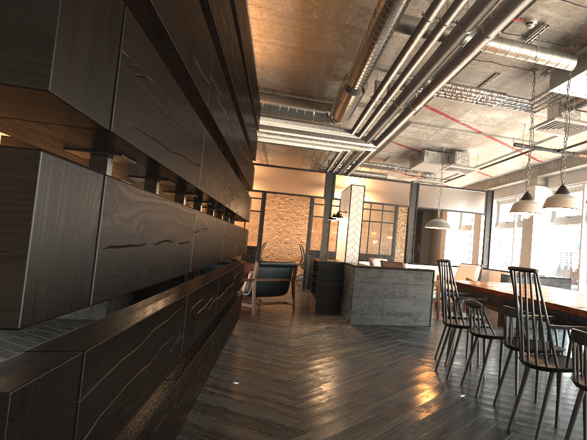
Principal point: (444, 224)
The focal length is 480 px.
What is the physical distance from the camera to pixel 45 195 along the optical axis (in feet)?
2.62

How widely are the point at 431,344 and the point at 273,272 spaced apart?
9.84 ft

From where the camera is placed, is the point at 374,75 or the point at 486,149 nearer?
the point at 374,75

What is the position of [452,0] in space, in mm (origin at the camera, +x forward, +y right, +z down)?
(3818, 52, -1794)

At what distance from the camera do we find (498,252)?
12718mm

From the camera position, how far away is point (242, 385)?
3524 millimetres

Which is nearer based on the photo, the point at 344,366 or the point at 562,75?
the point at 344,366

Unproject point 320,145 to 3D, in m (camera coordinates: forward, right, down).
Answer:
(7.81, -2.04, -1.30)

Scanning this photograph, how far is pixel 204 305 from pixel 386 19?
2357 mm

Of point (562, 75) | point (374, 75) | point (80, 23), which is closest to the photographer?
point (80, 23)

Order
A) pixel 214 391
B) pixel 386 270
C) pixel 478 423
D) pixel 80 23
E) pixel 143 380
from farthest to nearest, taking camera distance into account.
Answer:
pixel 386 270
pixel 214 391
pixel 478 423
pixel 143 380
pixel 80 23

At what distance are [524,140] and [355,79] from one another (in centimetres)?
390

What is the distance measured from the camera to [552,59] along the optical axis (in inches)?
167

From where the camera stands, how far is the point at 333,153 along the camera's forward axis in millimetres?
10497

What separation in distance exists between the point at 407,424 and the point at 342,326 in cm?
370

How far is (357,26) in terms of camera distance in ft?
14.4

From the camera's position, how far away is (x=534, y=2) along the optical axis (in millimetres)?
3723

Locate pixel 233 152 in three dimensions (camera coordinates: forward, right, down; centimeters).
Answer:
(345, -153, -53)

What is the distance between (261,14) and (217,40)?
214 centimetres

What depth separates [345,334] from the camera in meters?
5.87

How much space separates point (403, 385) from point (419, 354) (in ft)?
3.96

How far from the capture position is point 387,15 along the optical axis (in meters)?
3.50

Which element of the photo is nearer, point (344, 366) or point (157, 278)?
point (157, 278)
